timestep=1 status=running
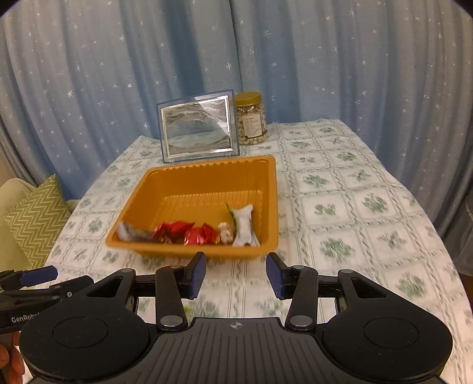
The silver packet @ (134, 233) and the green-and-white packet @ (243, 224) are 173 millimeters apart.
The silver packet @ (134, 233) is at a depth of 314 millimeters.
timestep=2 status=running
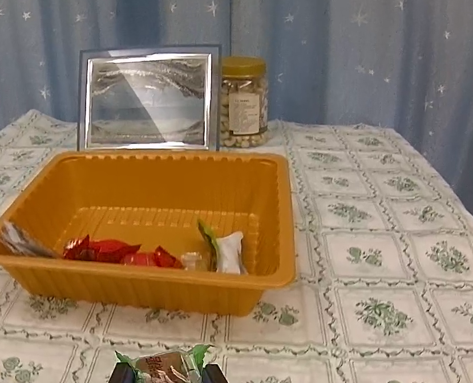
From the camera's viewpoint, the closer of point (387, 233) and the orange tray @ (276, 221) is the orange tray @ (276, 221).
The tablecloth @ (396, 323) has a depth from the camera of 342 millimeters.
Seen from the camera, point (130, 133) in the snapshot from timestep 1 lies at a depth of 803 millimeters.
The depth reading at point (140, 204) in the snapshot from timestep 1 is 399 millimeters.
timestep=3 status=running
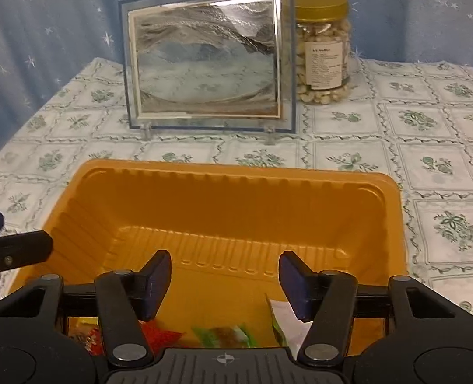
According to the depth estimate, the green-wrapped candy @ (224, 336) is 216 millimeters from the camera.
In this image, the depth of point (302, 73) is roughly 391 millimeters.
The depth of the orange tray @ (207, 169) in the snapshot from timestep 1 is 427 millimeters.
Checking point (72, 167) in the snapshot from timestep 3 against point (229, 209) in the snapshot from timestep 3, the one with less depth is point (229, 209) in the snapshot from timestep 3.
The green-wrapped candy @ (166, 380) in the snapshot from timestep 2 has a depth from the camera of 130 millimeters.
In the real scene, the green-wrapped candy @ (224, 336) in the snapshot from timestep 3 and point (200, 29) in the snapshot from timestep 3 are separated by 313 millimeters, point to point.
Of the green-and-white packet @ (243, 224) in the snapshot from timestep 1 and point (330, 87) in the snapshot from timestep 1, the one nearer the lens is the green-and-white packet @ (243, 224) in the snapshot from timestep 1.
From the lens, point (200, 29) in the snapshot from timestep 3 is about 338 millimeters away.
